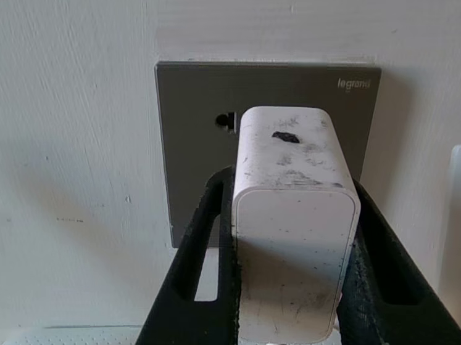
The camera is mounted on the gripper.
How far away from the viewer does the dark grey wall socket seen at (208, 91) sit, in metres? Its depth is about 0.160 metres.
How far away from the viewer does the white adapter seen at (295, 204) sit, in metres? Its depth is about 0.092 metres.
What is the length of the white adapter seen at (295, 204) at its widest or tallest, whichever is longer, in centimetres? I'd guess 7.0 centimetres.
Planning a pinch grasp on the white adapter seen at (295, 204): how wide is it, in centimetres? Probably around 2.9 centimetres.
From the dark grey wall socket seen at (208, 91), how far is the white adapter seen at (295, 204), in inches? 3.3 inches or so.
